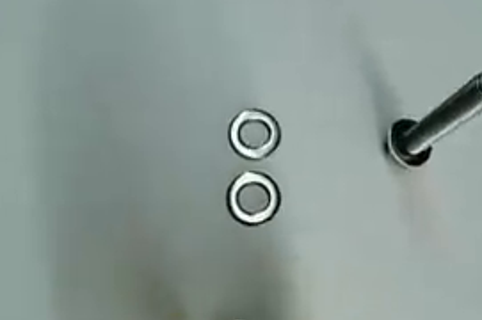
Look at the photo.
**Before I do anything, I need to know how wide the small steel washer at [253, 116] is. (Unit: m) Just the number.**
0.019

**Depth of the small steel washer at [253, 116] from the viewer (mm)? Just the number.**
144

